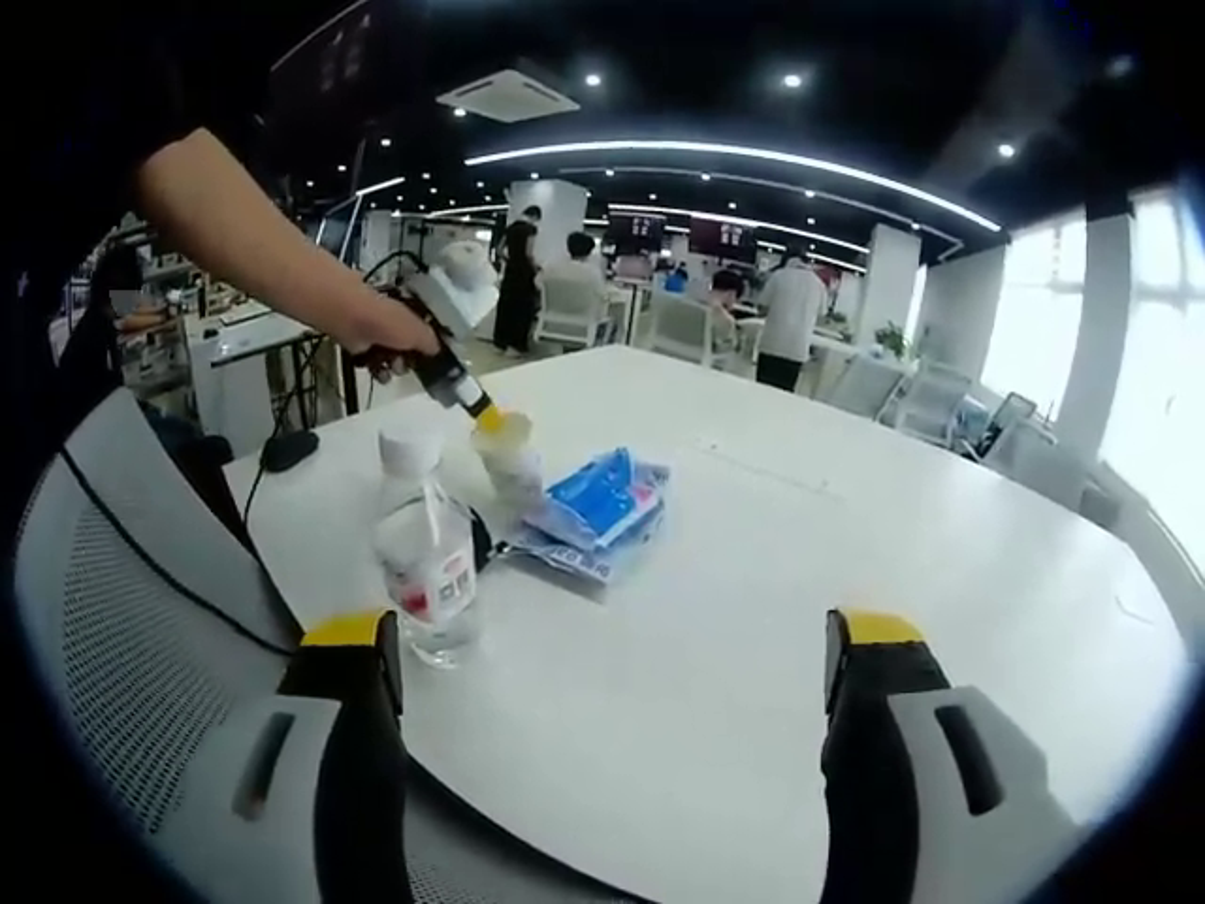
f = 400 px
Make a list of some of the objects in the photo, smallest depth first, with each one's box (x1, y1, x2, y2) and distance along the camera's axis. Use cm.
clear plastic bottle: [375, 433, 480, 669]; 19.0 cm
white paper cup: [473, 412, 544, 512]; 39.4 cm
black computer mouse: [262, 431, 320, 473]; 40.1 cm
white chair: [823, 354, 904, 420]; 141.2 cm
white chair: [883, 362, 973, 448]; 184.2 cm
white chair: [650, 292, 734, 369]; 254.7 cm
white chair: [736, 316, 766, 363]; 266.8 cm
green potted plant: [874, 322, 908, 360]; 280.6 cm
white chair: [535, 279, 614, 348]; 298.6 cm

